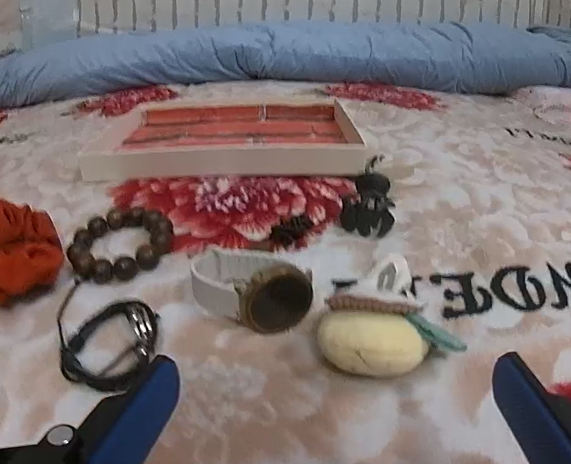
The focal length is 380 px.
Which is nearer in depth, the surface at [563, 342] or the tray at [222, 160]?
surface at [563, 342]
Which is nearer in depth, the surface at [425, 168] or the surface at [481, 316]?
surface at [481, 316]
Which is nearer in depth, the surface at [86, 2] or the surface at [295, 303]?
surface at [295, 303]
